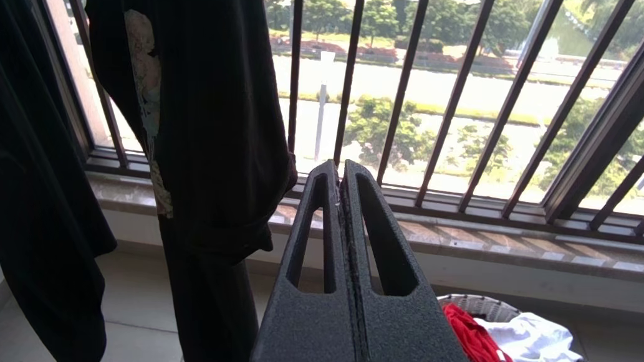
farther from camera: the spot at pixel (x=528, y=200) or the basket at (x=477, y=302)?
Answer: the spot at pixel (x=528, y=200)
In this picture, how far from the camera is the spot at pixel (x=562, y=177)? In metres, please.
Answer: roughly 1.201 metres
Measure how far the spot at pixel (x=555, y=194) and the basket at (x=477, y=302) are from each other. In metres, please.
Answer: roughly 0.444 metres
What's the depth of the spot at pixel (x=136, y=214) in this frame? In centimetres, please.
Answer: roughly 130.9 centimetres
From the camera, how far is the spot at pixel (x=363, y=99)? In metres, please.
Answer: roughly 1.085 metres
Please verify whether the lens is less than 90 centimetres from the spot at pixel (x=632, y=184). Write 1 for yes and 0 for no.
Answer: 0
